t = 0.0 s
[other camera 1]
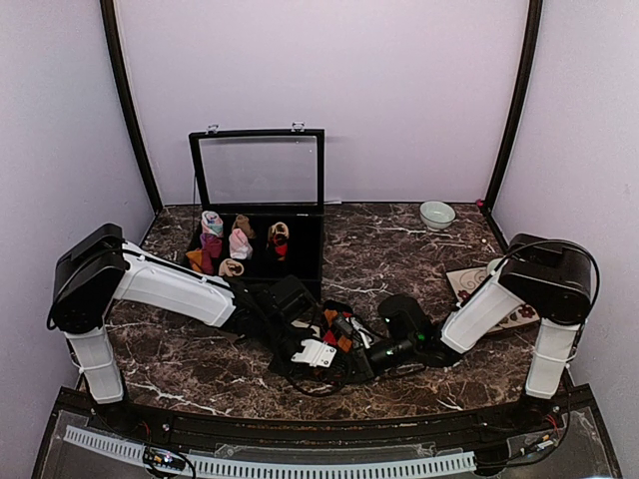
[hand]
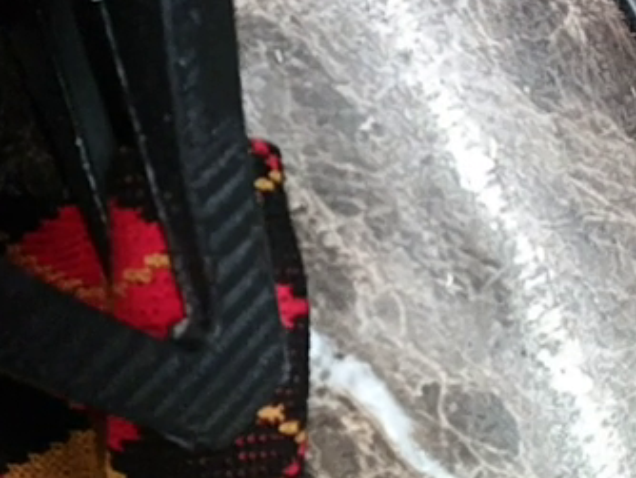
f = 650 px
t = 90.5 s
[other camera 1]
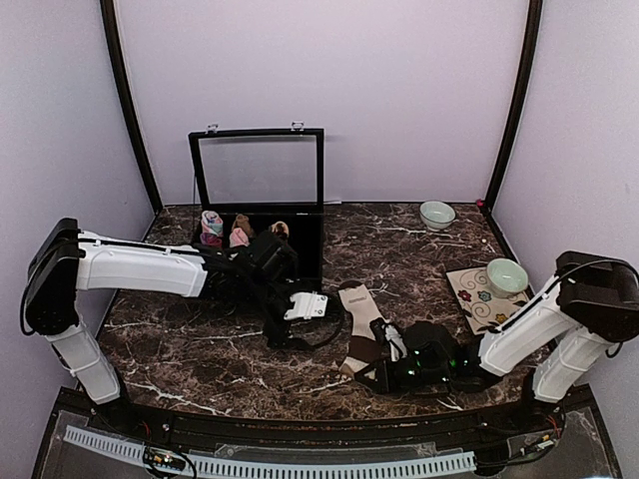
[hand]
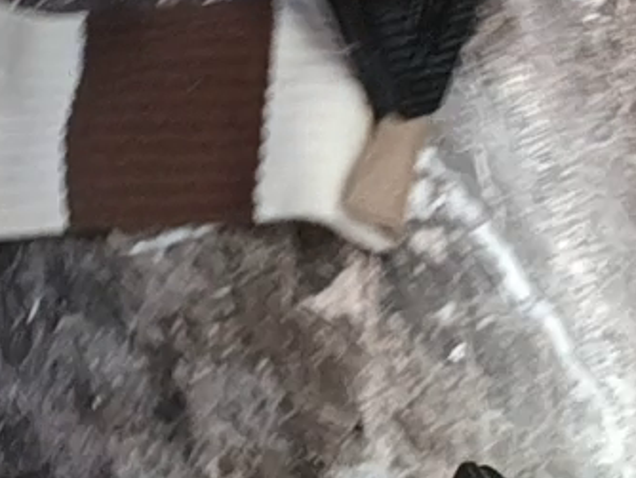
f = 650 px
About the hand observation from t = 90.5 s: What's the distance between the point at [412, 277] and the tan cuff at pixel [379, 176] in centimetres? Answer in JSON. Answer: {"estimate_cm": 3.0}
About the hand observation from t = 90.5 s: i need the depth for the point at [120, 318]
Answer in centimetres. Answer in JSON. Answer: {"estimate_cm": 18.5}
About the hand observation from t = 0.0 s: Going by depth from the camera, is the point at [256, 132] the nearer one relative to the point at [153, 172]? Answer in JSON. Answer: {"estimate": false}
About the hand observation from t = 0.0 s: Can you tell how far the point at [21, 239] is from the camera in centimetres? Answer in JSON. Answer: {"estimate_cm": 9.3}
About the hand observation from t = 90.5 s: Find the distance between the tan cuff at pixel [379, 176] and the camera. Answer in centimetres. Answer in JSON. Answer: {"estimate_cm": 17.0}
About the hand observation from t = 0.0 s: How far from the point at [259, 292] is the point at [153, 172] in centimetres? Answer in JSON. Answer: {"estimate_cm": 1.9}
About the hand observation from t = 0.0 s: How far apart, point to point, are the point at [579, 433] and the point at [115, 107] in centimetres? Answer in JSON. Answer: {"estimate_cm": 9.0}
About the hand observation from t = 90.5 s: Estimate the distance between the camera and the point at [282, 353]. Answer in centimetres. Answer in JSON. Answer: {"estimate_cm": 18.0}
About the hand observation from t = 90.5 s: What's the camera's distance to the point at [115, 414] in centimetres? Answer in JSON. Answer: {"estimate_cm": 18.1}
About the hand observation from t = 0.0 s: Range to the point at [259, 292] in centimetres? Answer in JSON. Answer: {"estimate_cm": 7.7}
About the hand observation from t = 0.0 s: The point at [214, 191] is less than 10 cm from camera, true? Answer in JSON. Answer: {"estimate": true}
